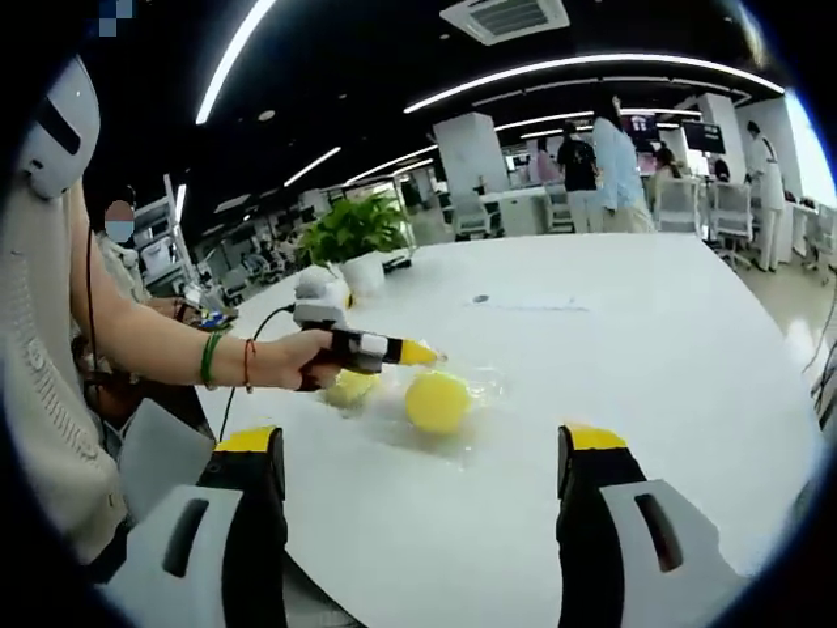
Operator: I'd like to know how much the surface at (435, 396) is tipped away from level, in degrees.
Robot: 44
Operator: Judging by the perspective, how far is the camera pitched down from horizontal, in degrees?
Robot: 24
